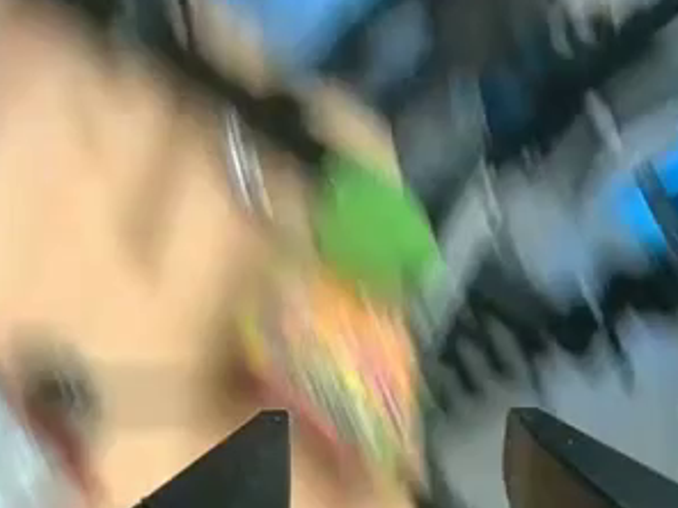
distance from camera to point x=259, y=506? 7.7 centimeters
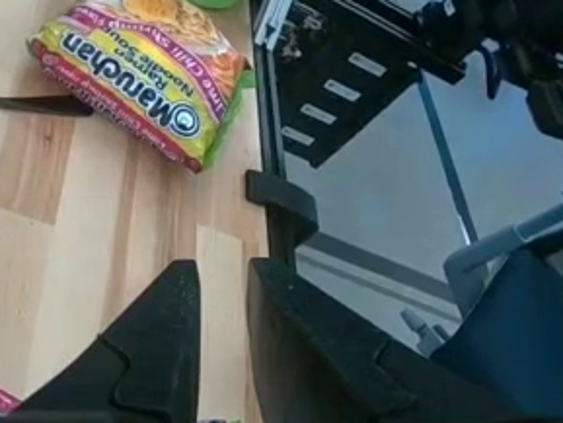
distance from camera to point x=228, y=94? 41.1 centimeters
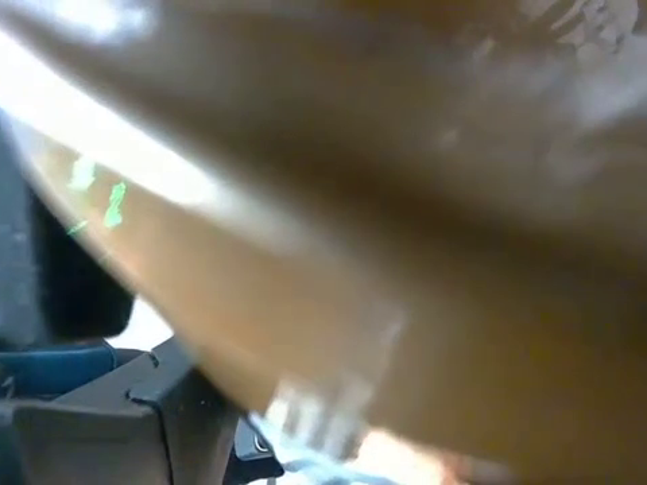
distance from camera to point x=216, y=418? 8.0 centimeters
